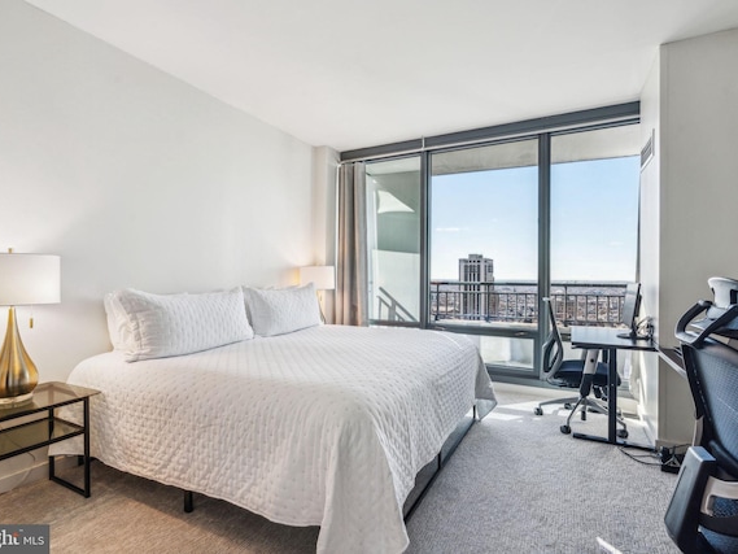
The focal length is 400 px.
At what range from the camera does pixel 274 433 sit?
63.6 inches

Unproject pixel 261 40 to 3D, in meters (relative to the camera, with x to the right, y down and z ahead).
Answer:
(-0.69, -1.52, 2.57)

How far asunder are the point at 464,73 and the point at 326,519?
9.75 ft

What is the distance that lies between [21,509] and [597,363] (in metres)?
3.71

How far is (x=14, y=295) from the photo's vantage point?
187 cm

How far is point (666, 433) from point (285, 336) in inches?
108

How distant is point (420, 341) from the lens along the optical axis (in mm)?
2762

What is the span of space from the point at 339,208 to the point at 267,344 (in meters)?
2.47

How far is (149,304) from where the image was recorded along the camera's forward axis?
240 centimetres

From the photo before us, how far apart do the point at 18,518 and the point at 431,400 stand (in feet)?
6.79

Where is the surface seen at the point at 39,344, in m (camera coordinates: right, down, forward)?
(-1.89, 0.39, 2.31)

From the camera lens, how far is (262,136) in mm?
3911

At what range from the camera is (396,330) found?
3.33 m

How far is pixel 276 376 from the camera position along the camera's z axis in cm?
187

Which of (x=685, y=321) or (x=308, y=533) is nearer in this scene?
(x=685, y=321)

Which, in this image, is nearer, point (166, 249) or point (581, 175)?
point (166, 249)

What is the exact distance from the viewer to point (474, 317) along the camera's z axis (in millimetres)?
4448

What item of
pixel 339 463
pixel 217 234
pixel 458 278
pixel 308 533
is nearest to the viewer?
pixel 339 463

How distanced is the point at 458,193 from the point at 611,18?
7.28 feet

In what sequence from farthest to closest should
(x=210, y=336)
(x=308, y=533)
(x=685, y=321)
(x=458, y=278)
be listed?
1. (x=458, y=278)
2. (x=210, y=336)
3. (x=308, y=533)
4. (x=685, y=321)

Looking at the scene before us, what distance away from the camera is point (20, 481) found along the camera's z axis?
2.21 m

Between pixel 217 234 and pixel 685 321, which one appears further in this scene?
pixel 217 234

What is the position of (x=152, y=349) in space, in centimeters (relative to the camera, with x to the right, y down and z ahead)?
(-125, 42, 231)
